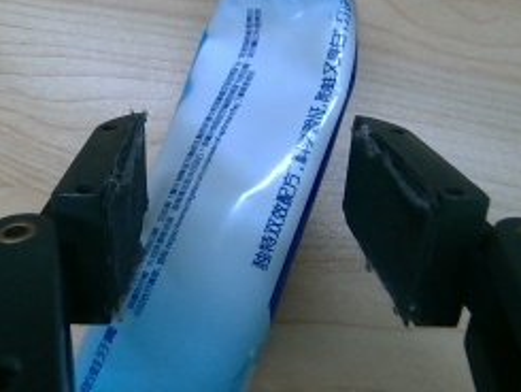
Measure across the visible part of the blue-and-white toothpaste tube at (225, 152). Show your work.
Actual size ≈ 3.8 cm
Opposite edges: (168, 130), (314, 188)
Apparent size = √((314 - 168)² + (188 - 130)²) = 157 px
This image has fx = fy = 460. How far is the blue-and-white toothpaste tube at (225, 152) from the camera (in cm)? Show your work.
Depth = focal length · actual size / apparent size = 460 · 3.8 / 157 = 11.1 cm
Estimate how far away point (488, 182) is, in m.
0.134
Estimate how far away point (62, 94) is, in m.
0.151
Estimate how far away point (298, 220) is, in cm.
10.1
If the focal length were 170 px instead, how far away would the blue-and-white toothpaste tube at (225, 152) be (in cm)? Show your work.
Depth = focal length · actual size / apparent size = 170 · 3.8 / 157 = 4.1 cm
